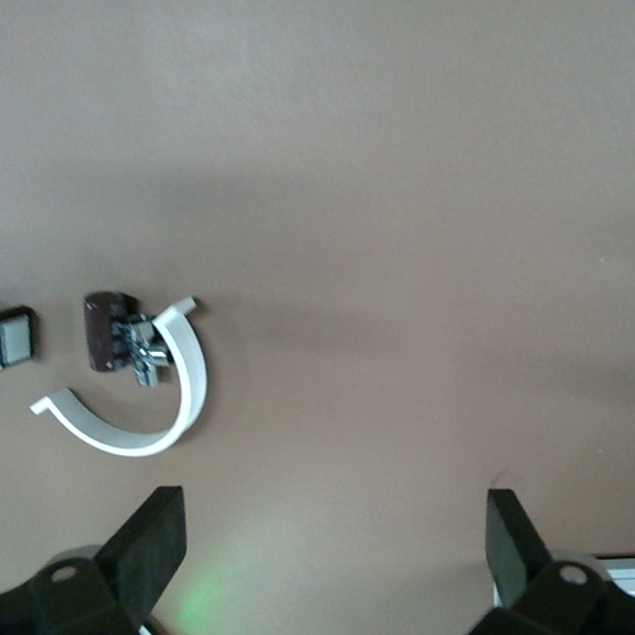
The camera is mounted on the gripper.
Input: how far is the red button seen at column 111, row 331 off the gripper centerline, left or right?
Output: left: 7.5 inches
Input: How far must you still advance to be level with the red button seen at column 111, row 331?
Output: roughly 9.5 inches
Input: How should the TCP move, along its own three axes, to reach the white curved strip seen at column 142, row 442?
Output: left: 7.4 inches, down: 2.6 inches, forward: 10.8 inches
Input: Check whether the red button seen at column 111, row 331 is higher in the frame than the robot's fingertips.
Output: yes
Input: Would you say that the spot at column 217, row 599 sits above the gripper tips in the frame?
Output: no
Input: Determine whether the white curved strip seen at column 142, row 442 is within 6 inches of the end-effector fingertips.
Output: no
